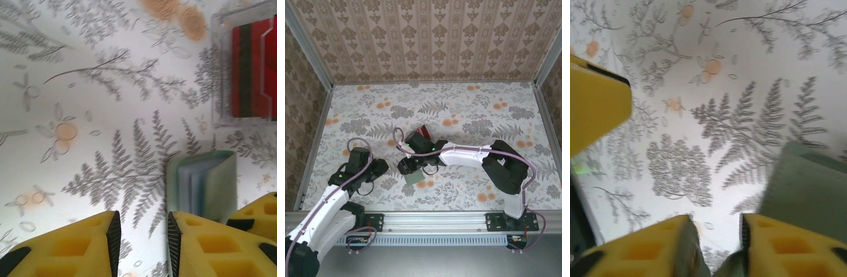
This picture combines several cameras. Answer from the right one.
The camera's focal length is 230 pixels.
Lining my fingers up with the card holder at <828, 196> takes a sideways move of 62 millimetres right.
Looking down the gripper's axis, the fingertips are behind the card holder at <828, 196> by 28 millimetres.
